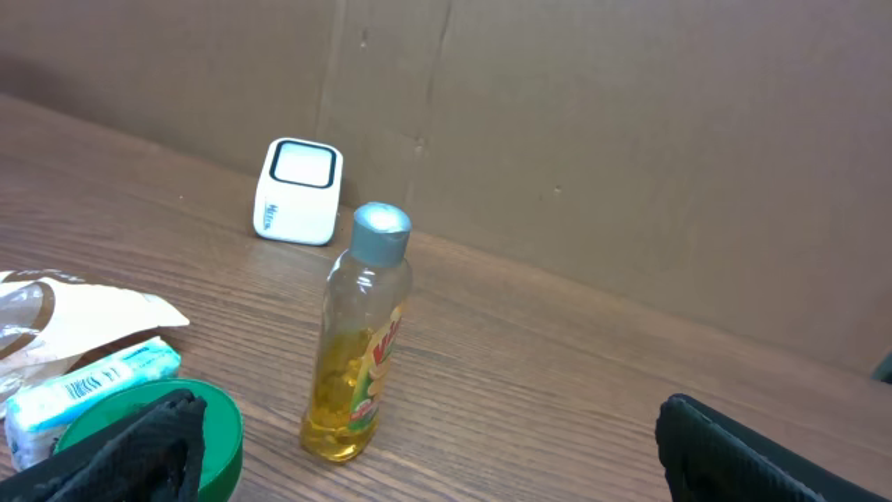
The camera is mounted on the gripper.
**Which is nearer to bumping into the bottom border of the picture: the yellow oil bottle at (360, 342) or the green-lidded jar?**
the green-lidded jar

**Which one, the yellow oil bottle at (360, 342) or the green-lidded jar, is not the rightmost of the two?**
the green-lidded jar

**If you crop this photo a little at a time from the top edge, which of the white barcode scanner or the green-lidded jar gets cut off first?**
the white barcode scanner

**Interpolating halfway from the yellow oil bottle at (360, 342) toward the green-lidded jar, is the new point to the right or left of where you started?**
left

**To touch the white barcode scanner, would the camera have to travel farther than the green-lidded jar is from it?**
yes

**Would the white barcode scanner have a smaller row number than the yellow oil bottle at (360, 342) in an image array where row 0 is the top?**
yes

